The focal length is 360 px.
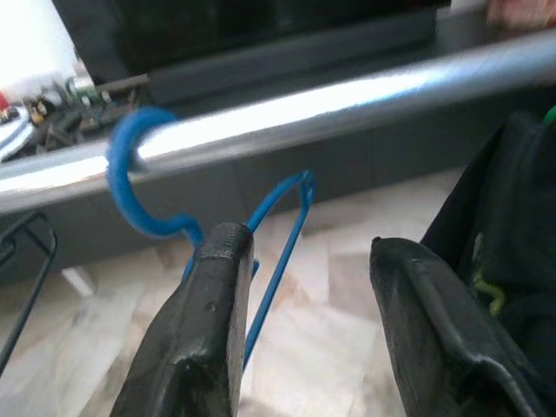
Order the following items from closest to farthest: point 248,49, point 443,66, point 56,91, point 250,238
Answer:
1. point 250,238
2. point 443,66
3. point 248,49
4. point 56,91

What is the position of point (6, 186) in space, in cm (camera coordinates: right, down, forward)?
(-10.7, -1.0, 13.6)

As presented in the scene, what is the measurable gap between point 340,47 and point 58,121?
0.76m

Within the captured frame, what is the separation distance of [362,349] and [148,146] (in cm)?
90.4

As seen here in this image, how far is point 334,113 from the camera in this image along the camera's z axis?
13.3cm

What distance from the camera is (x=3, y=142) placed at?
2.787ft

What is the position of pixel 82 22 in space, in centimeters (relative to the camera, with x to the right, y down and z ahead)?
(-50.0, -47.8, 87.3)

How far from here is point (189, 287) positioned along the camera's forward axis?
0.07 meters

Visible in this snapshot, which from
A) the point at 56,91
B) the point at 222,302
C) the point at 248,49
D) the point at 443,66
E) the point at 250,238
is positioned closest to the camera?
the point at 222,302

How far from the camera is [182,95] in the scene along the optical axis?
0.90m

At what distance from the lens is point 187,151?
13.7 cm

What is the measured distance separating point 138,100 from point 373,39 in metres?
0.64

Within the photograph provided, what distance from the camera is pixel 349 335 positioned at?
939 millimetres

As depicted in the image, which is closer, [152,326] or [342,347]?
[152,326]

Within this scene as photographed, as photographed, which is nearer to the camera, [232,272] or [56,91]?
[232,272]

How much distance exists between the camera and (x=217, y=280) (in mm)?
68

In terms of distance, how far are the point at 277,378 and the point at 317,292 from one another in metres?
0.27

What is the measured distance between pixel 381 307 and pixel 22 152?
40.23 inches

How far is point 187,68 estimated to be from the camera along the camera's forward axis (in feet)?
2.83

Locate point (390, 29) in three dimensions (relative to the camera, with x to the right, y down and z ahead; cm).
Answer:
(28.1, -46.8, 89.2)

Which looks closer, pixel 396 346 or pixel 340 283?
pixel 396 346

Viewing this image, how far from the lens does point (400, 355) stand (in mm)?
78
